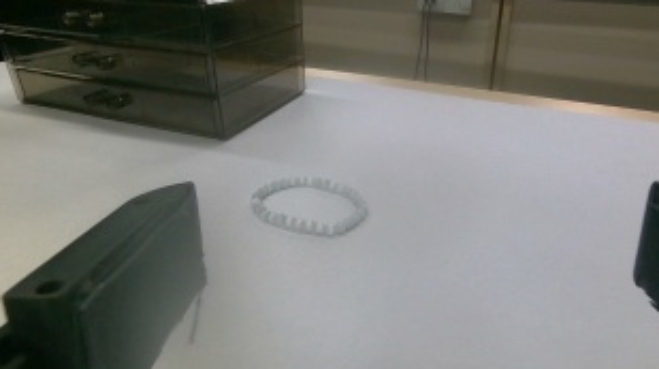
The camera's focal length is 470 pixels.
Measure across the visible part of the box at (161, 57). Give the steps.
Physical size: about 26.4 cm
Edge pixels: (3, 52), (303, 63)
Size in the image = sqrt((303 - 3)^2 + (63 - 52)^2) = 300 px
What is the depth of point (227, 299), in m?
0.206
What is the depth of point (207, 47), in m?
0.329
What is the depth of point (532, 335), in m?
0.190
